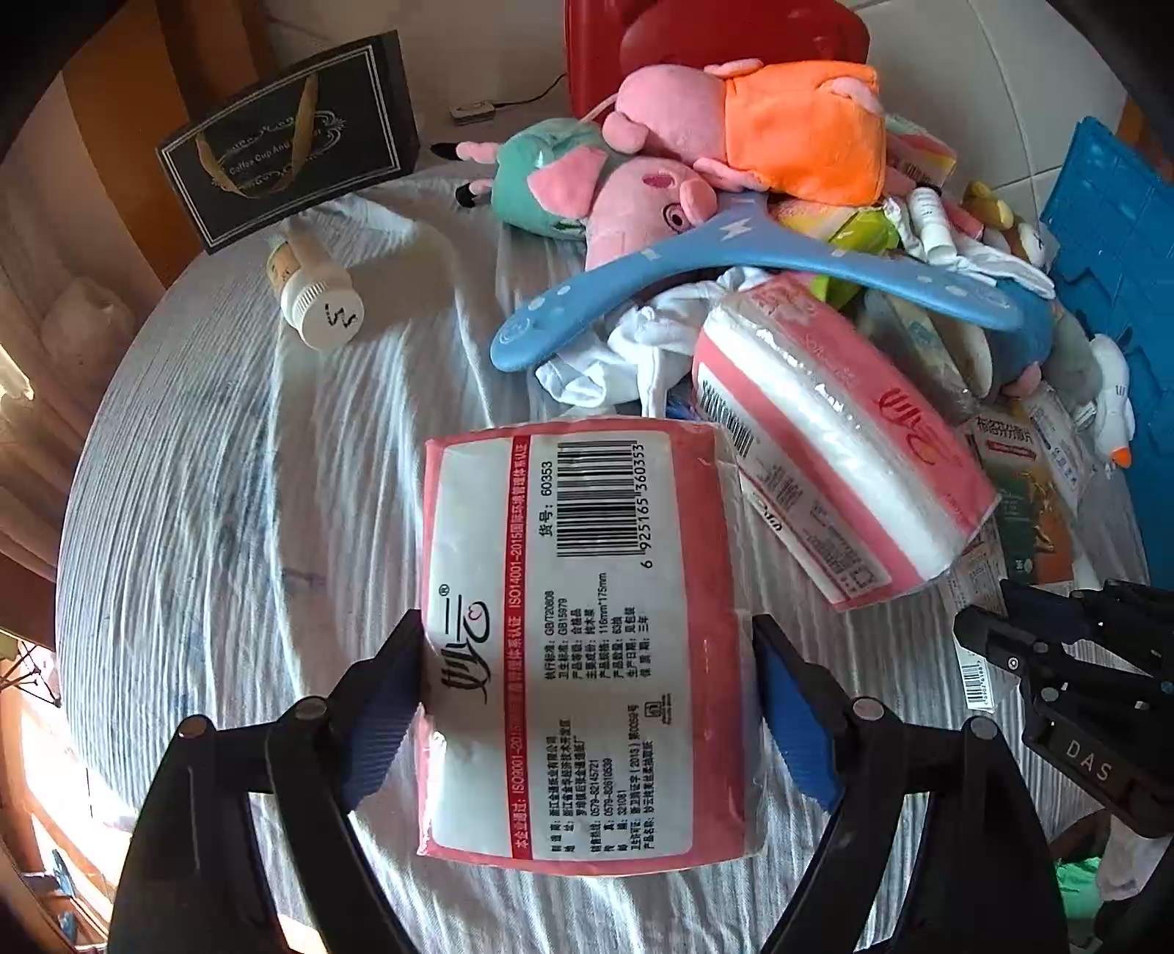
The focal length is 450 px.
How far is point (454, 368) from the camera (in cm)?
22.8
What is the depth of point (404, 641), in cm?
9.4
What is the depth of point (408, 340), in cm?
23.9
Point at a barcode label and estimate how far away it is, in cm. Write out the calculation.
Location: (596, 505)
Edges: (602, 439), (602, 556)
Apparent size = 556 - 439 = 117 px
Real size ~ 2.9 cm
Depth = focal length * real size / apparent size = 450 * 2.9 / 117 = 11.2 cm
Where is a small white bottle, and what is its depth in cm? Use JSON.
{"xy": [315, 293], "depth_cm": 20.5}
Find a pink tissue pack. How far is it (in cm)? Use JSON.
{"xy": [858, 475], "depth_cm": 11.3}
